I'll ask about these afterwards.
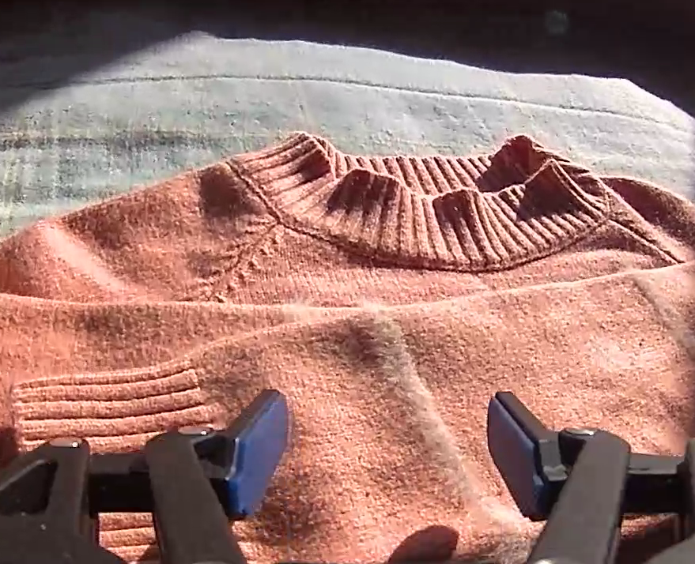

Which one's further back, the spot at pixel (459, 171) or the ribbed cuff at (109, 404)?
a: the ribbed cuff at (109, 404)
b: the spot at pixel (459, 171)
b
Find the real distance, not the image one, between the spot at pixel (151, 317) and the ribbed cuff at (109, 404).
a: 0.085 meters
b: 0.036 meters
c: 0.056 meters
b
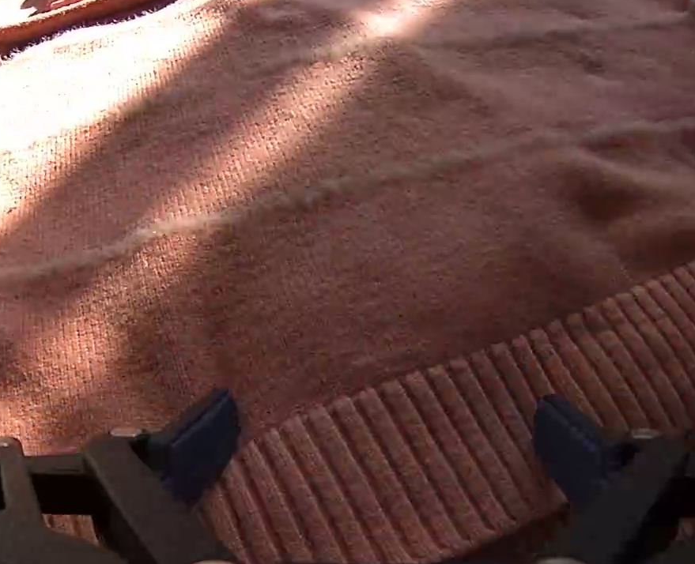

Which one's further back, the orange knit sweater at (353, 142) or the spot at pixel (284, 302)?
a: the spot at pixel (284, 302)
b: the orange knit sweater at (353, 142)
b
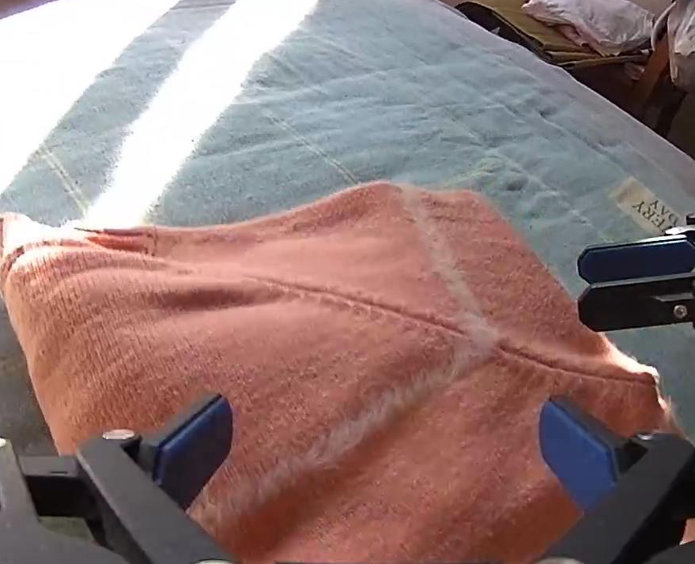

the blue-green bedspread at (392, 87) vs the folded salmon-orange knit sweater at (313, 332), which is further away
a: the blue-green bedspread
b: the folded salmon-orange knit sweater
a
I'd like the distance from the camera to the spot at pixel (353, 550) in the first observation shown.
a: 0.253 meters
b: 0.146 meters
b
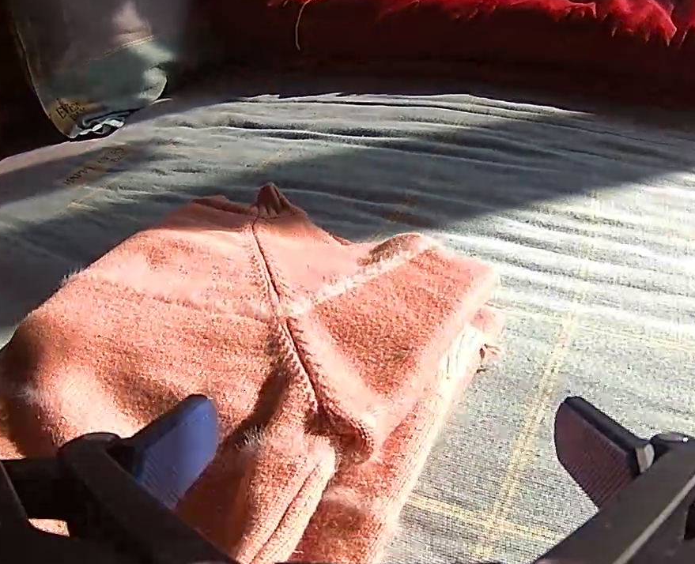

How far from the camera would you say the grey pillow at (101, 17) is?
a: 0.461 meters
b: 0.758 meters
b
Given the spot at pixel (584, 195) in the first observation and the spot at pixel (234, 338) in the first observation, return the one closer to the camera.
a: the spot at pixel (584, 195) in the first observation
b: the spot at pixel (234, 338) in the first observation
b
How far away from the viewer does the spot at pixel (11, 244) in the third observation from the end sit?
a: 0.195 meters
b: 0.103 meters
a
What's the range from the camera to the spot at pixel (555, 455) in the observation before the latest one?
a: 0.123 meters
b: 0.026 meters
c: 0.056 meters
a
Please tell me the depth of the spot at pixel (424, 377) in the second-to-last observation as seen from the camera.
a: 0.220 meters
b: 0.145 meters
a
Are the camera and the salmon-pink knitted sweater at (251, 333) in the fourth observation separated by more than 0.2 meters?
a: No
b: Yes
b
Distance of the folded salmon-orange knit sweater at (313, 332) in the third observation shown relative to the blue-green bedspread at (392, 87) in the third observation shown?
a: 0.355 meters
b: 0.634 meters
a
